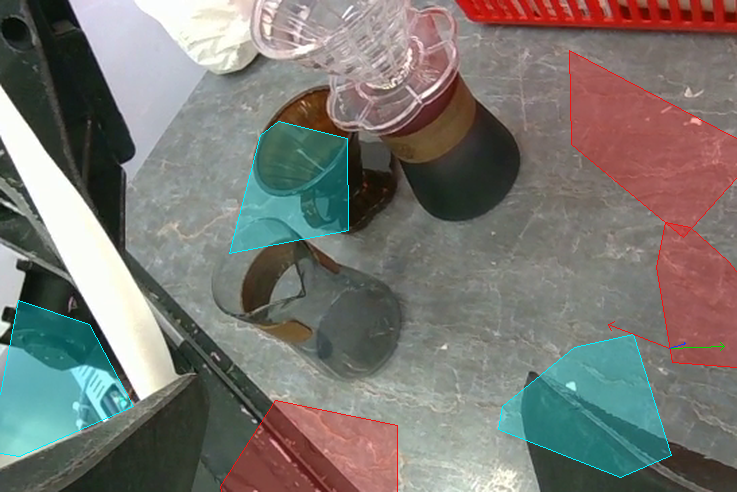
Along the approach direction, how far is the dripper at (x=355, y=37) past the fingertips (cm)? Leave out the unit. 22.7
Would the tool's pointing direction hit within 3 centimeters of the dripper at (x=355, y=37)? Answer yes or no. yes
